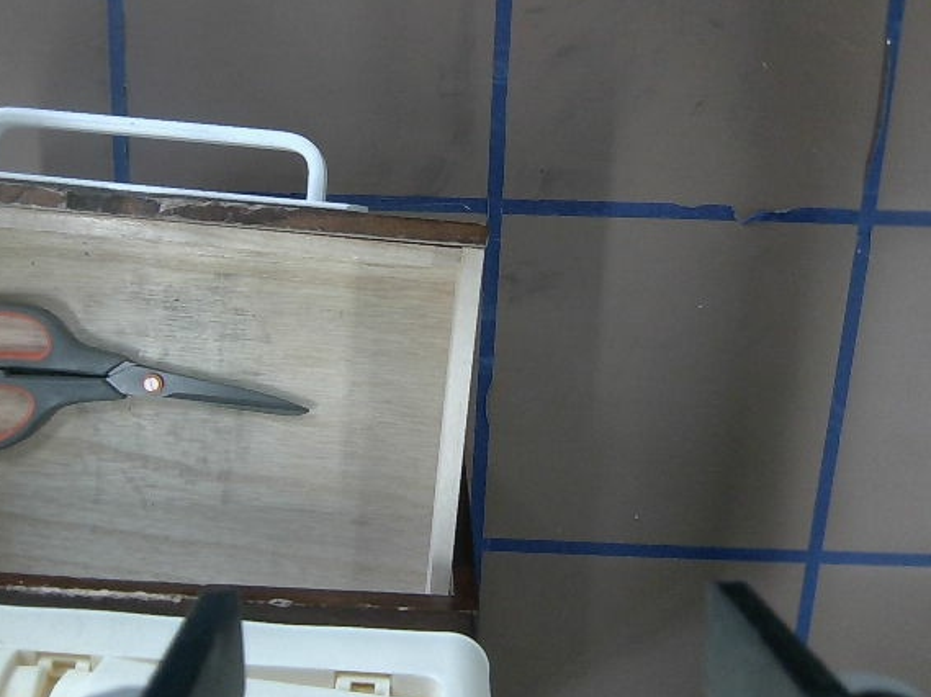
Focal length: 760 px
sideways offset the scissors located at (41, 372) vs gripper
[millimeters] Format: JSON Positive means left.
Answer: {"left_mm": 199}
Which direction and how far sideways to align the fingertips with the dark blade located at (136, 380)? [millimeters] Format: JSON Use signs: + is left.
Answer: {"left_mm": 151}
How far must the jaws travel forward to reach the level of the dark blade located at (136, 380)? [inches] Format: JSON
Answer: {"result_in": 8.9}
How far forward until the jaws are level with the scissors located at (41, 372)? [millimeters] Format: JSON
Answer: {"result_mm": 224}
